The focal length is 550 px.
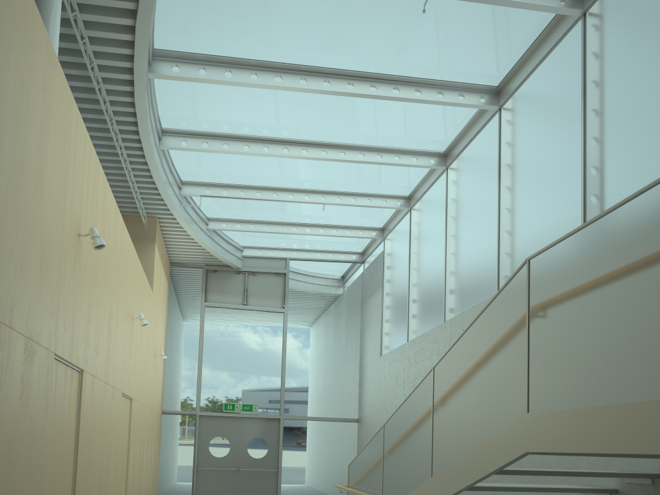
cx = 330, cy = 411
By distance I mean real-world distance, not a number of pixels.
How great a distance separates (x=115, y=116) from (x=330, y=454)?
8618 millimetres

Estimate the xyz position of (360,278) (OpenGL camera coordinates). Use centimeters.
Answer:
(78, 337, -1391)

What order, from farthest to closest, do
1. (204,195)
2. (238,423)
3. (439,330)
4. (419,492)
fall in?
1. (238,423)
2. (204,195)
3. (439,330)
4. (419,492)

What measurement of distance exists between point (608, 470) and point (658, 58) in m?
3.52

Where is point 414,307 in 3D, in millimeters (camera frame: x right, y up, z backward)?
(1565, 1928, -10186)

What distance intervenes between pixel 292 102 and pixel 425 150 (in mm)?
2473

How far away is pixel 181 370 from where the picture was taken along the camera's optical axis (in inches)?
507

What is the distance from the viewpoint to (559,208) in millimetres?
5879

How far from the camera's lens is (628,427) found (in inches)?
102

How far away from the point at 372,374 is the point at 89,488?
7949 millimetres

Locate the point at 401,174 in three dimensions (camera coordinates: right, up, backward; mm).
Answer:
(1262, 4163, -9617)

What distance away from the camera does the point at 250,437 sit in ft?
43.1

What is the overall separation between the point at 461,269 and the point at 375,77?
9.30 feet

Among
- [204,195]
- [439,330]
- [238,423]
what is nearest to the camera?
[439,330]

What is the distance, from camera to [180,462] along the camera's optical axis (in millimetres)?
12732

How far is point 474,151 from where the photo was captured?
800cm

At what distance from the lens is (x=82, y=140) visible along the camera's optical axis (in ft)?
15.3

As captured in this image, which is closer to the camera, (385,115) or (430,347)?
(385,115)

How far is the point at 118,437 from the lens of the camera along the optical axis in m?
7.08

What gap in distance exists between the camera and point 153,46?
6.21 meters

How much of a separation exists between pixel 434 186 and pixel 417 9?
378 centimetres

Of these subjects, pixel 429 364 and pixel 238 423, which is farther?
pixel 238 423

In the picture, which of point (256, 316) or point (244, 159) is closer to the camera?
point (244, 159)
